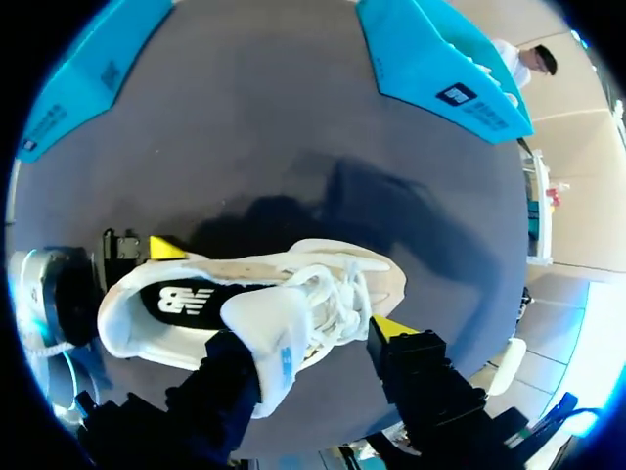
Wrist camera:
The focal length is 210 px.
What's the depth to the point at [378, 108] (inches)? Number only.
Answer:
9.6
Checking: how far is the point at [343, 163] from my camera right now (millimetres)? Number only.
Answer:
232
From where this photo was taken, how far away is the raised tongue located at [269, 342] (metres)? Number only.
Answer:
0.079
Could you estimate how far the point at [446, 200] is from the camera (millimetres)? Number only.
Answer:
293
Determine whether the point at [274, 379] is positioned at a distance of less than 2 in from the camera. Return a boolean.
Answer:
False
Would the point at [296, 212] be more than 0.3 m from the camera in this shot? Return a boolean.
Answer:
False
